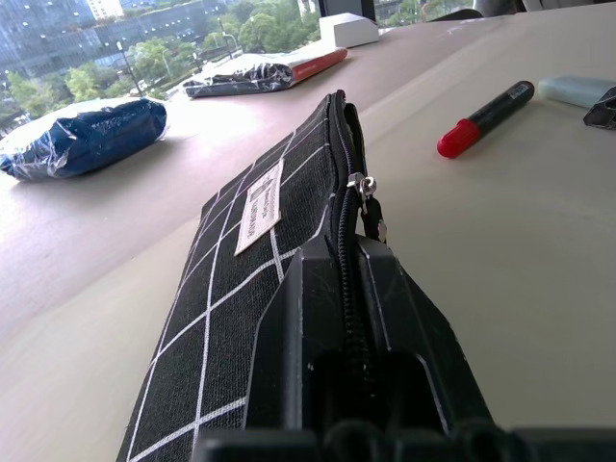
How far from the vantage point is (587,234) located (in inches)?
7.13

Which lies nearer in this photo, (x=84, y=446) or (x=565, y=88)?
(x=84, y=446)

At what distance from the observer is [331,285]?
6.9cm

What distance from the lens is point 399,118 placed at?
353 millimetres

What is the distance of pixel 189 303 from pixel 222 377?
5.3 cm

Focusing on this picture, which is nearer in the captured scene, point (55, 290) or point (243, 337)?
point (243, 337)

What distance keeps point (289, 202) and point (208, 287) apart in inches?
1.88

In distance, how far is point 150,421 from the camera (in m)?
0.12

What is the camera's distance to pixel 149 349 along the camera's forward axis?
7.33 inches

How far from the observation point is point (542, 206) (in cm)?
20.6

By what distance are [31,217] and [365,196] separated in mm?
376

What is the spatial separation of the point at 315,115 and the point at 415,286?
0.15 metres

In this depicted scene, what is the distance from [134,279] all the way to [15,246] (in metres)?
0.15

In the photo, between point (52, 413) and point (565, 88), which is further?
point (565, 88)

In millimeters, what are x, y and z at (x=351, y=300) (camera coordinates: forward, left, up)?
(73, -9, -14)

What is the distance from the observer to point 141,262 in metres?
0.25

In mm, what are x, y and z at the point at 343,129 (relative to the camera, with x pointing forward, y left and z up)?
(163, -17, 43)

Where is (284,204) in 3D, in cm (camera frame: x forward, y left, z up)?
(15.3, 0.8, 1.0)

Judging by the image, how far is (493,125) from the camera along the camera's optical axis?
0.28 metres

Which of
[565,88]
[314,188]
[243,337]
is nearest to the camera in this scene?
[243,337]

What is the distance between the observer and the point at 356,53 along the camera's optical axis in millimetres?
669

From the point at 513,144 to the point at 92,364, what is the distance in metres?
0.30

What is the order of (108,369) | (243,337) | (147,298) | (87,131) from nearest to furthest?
(243,337) → (108,369) → (147,298) → (87,131)
